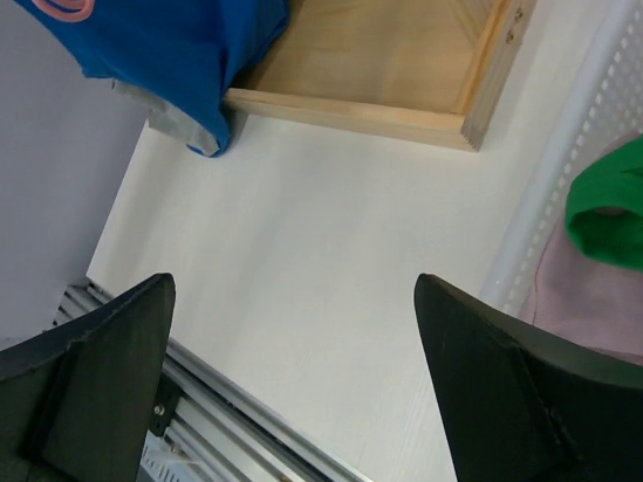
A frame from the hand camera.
### Would a 8.5 centimetres advance of the TCP along its approach vector fall short of the green cloth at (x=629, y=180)?
A: Yes
B: No
A

### Which way is the green cloth, left or right of the gripper jaws?
A: right
B: left
A

